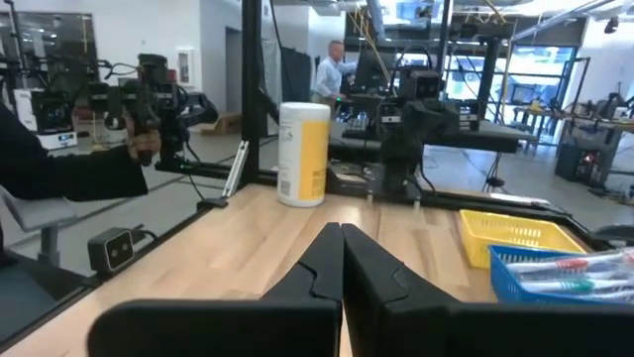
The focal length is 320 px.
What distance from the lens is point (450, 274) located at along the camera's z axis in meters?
0.477

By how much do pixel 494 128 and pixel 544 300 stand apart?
0.921 m

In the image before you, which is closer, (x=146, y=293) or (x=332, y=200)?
(x=146, y=293)

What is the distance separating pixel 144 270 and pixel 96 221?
233.3 cm

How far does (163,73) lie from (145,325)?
2.914 feet

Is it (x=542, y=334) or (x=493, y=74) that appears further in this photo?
(x=493, y=74)

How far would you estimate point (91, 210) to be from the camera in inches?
98.98

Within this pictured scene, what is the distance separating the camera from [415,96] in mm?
592

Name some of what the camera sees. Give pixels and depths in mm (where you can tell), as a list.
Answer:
- big white-and-yellow cylindrical container (302,153): 657 mm
- person (329,69)

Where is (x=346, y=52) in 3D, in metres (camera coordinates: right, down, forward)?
(0.432, -1.768, 4.405)

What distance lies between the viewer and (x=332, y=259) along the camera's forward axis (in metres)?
0.077

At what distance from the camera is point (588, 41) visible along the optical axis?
4.322 m

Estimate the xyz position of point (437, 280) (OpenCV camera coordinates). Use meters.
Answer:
(0.176, 0.142, 0.460)

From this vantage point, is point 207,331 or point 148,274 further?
point 148,274

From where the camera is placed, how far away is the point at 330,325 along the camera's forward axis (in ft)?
0.115

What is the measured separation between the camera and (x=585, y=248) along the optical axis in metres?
0.579

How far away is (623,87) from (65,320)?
225.96 inches

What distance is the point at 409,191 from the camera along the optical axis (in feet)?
2.449
